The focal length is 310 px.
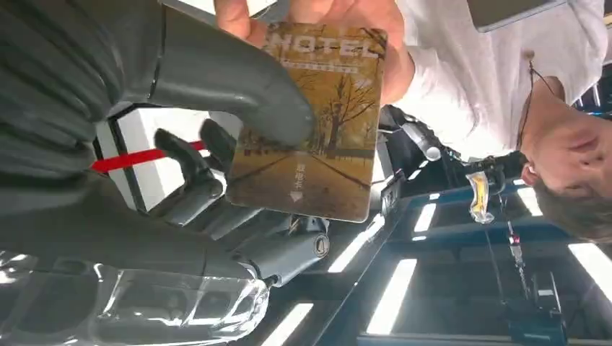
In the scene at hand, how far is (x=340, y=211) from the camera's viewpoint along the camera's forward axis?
0.12m

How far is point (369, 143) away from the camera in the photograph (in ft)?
0.39

